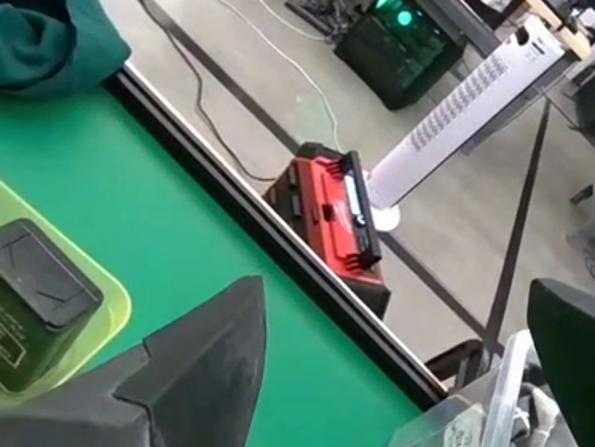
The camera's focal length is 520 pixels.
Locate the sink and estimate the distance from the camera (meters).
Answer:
Not in the image
